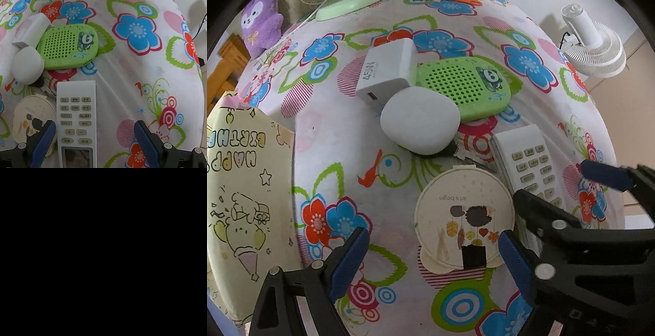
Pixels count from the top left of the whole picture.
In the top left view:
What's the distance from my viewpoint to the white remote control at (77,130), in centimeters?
I'd say 11.3 centimeters.

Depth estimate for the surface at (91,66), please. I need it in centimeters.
It's roughly 14.9 centimeters from the lens.

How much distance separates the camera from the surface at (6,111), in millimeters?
I'd estimate 131 millimeters.

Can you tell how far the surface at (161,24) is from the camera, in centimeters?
Maybe 17.4 centimeters.

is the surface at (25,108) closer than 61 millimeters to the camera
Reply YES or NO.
NO

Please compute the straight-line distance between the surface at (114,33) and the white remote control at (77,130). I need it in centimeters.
Looks like 14.1 centimeters.

